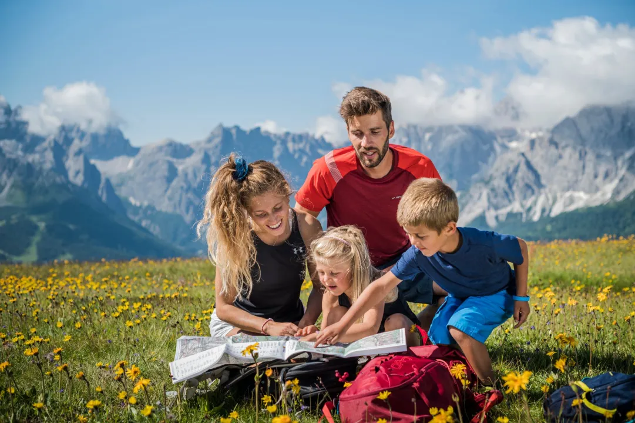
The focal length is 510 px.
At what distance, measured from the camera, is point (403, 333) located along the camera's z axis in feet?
12.5

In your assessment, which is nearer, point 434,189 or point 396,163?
point 434,189

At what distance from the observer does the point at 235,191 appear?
4660 millimetres

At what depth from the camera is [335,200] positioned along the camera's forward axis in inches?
218

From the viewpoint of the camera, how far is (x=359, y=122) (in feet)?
16.6

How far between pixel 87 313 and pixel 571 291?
6.75 meters

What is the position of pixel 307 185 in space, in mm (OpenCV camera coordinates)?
(-106, -276, 5434)

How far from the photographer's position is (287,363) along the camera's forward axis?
378 centimetres

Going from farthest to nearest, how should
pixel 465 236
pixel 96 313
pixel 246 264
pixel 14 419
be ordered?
pixel 96 313, pixel 246 264, pixel 465 236, pixel 14 419

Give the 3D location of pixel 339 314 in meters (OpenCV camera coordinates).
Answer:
(0.19, 0.92, 4.54)

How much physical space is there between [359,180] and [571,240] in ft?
49.2

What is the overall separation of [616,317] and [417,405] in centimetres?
339

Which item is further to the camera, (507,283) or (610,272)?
(610,272)

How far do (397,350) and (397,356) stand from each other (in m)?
0.06

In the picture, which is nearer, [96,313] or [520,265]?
[520,265]

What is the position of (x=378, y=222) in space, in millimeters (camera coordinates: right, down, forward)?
(648, 120, 5457)

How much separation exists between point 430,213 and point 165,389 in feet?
8.09

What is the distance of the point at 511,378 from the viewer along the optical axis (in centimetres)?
242

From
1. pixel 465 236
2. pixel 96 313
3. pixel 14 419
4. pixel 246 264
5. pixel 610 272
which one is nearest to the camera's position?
pixel 14 419

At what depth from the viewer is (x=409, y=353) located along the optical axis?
13.0ft

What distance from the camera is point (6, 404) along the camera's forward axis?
357cm

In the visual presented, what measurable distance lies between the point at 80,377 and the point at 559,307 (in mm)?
5253

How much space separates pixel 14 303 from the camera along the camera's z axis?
6543 millimetres
